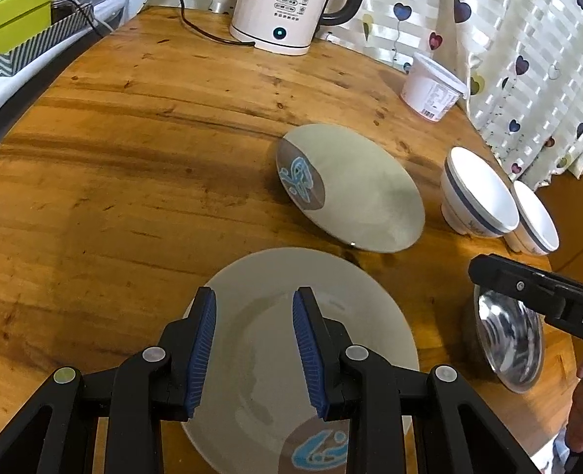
- Which is the more distant of the surface at [336, 412] and the surface at [362, 7]? Answer in JSON.
- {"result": "surface at [362, 7]"}
- What is the Euclidean distance between the surface at [362, 7] and the surface at [236, 340] (m)? Answer in JSON.
- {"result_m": 0.695}
- Range to the surface at [236, 340] (m)? Answer in JSON.
- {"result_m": 0.161}
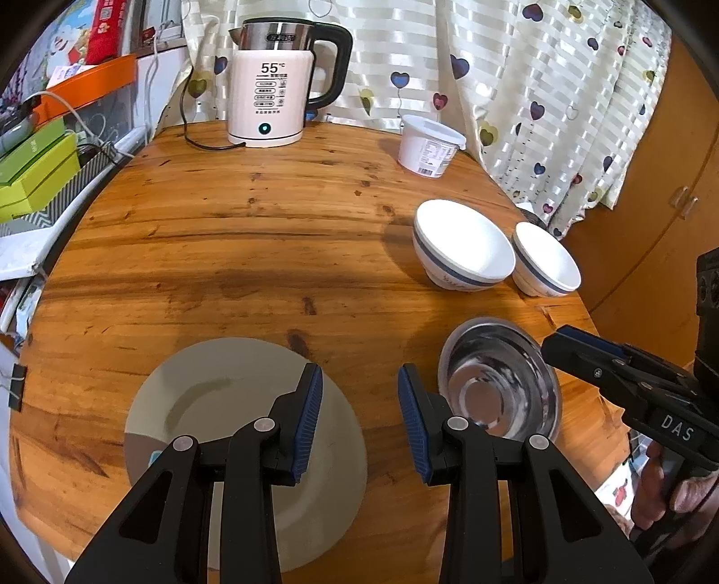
- Which is the more distant of the surface at [274, 332] and the surface at [542, 298]? Answer in JSON.
- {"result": "surface at [542, 298]"}
- What is the Euclidean distance between the surface at [542, 298] and the surface at [298, 433] (m)? Answer in JSON.
- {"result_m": 0.366}
- Range to the surface at [442, 255] (m)? Answer in JSON.
- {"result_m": 0.221}
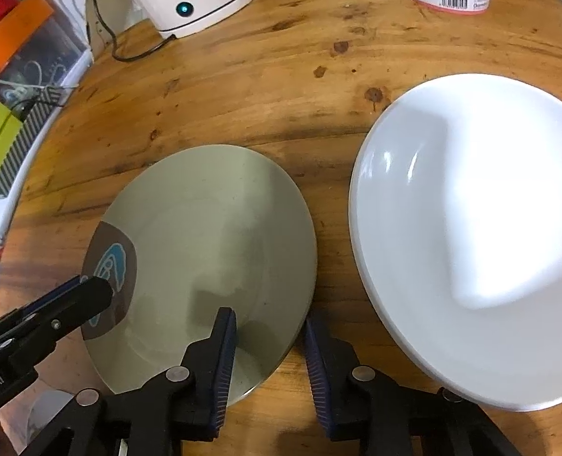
- Which is the more distant of the surface at [333, 161] and the surface at [166, 394]? Answer in JSON.
- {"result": "surface at [333, 161]"}
- What is the Euclidean distance between the surface at [375, 137] and the surface at [357, 122] (m)? Answer in JSON.
- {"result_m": 0.089}
- Range to the surface at [168, 209] (m)? Answer in JSON.
- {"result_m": 0.172}
